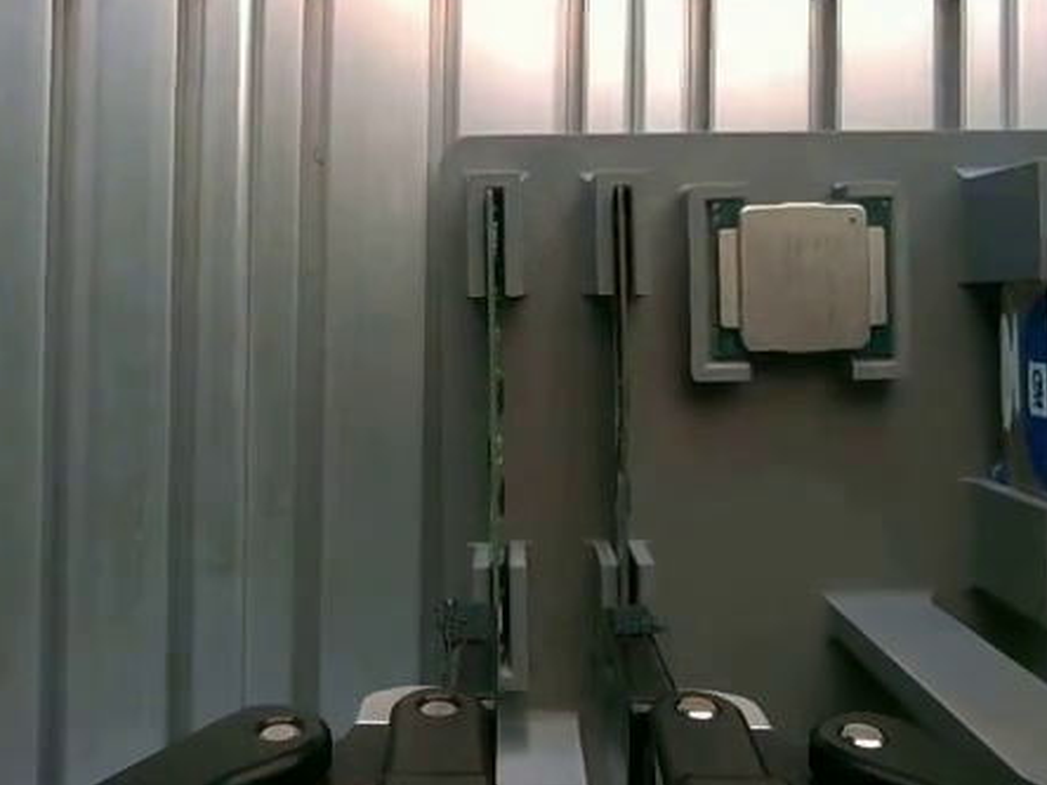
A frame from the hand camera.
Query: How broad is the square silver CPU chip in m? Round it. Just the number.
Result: 0.04
